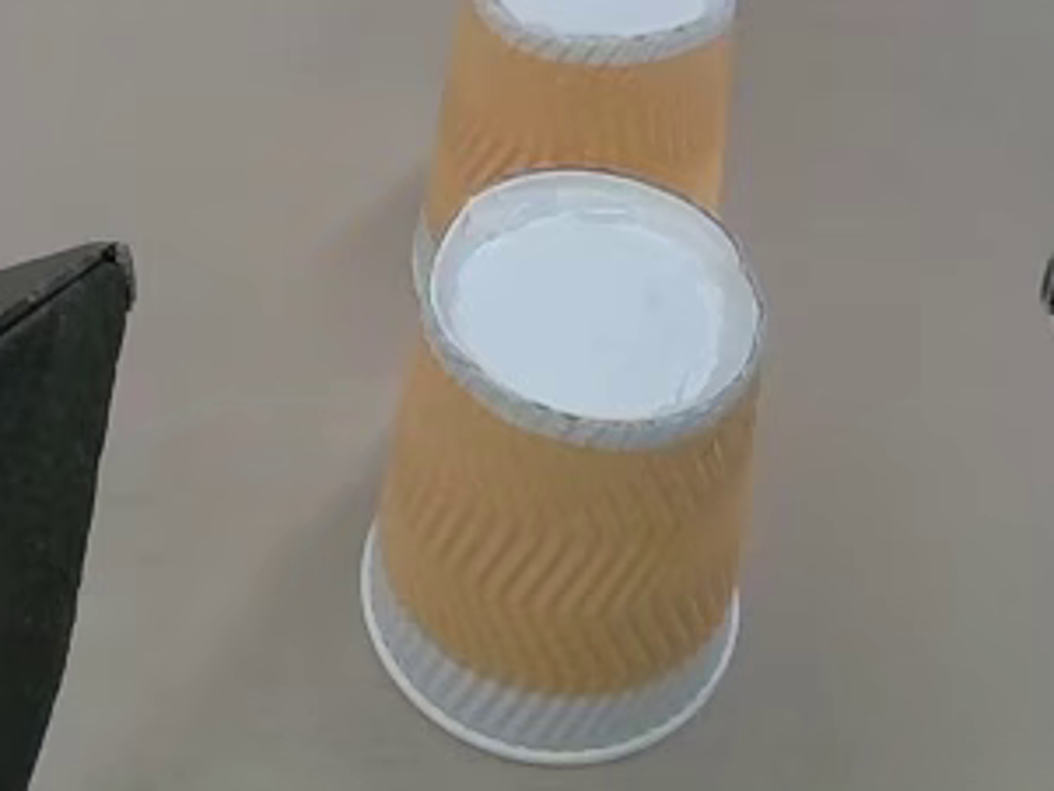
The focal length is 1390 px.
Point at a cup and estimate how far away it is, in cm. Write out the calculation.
Pixel: (562, 498)
Edges: (393, 452), (746, 483)
Span in the image = √((746 - 393)² + (483 - 452)²) = 354 px
True span ≈ 5.4 cm
Distance from the camera = focal length × true span / span in the image = 1390 × 5.4 / 354 = 21.2 cm
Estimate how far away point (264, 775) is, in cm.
23.2
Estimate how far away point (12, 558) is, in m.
0.08
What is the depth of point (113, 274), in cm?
10.3
